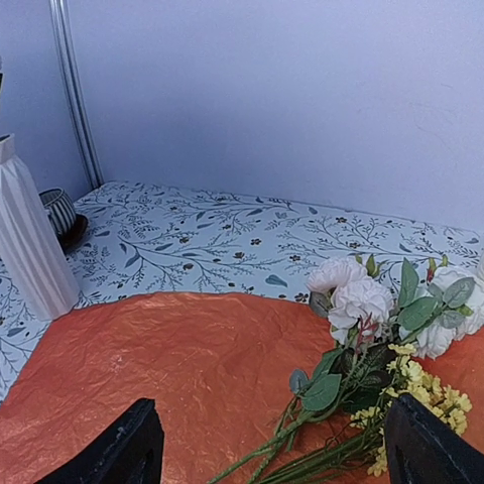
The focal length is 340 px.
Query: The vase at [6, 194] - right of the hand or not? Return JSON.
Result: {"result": false}
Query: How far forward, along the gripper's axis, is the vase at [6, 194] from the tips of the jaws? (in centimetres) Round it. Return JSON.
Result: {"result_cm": 23}
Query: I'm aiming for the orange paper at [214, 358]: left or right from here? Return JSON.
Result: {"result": "left"}
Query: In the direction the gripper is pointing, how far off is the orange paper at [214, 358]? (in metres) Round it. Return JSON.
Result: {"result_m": 0.17}
